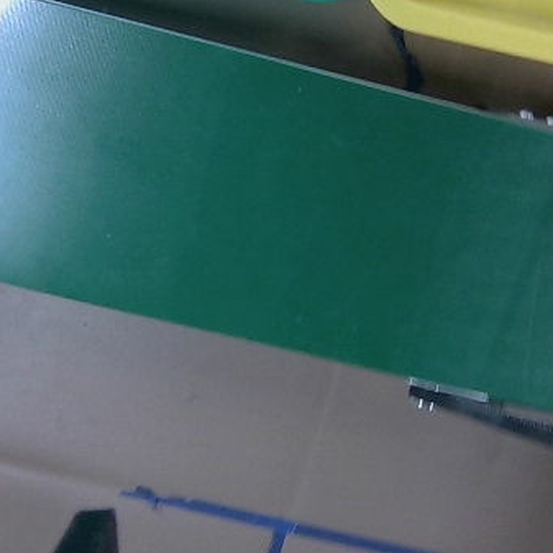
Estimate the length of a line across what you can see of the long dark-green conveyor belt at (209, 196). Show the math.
True size ~ 14.5 cm
Opposite edges: (178, 321), (246, 52)
Apparent size = sqrt((246 - 178)**2 + (321 - 52)**2) = 277 px
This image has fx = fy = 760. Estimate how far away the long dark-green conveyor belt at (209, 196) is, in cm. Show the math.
Distance = focal length * true size / apparent size = 760 * 14.5 / 277 = 39.8 cm
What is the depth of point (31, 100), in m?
0.376
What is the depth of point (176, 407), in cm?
49.8
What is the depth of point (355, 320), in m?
0.405
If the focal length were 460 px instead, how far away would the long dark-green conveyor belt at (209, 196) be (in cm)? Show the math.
Distance = focal length * true size / apparent size = 460 * 14.5 / 277 = 24.1 cm
